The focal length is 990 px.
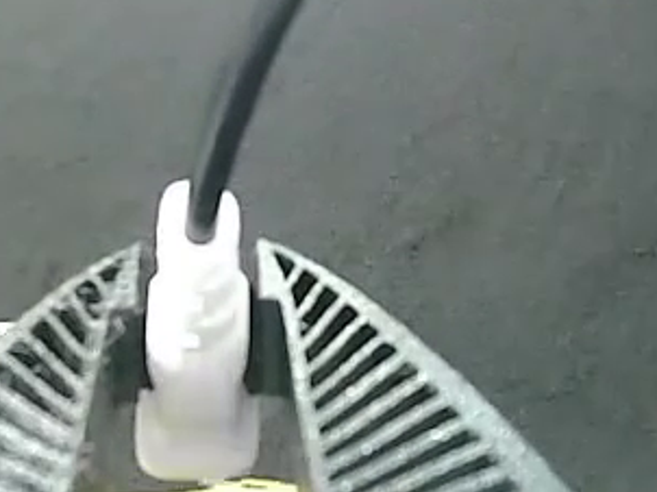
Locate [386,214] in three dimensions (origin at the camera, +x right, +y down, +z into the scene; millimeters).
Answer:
(18, -10, 310)

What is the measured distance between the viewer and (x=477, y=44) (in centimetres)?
34.4

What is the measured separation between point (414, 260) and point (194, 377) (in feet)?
0.586

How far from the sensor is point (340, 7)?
1.269ft

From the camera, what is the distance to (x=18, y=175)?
39.3 centimetres

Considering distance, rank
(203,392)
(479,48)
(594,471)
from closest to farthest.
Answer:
(203,392)
(594,471)
(479,48)

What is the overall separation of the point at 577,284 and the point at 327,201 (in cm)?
8.8

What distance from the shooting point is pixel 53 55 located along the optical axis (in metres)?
0.442

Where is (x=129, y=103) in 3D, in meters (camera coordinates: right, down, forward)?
(-0.081, -0.058, 0.397)

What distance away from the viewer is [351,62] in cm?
36.2

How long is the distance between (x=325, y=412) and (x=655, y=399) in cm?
16.2

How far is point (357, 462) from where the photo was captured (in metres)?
0.097

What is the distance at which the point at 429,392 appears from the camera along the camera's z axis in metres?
0.106

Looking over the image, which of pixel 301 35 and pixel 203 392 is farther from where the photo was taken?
pixel 301 35

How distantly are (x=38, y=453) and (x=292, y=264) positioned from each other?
1.82 inches

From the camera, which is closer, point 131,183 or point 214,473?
point 214,473

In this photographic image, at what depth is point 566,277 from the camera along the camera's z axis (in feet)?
0.898

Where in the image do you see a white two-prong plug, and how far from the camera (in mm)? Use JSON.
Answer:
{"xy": [192, 371], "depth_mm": 121}
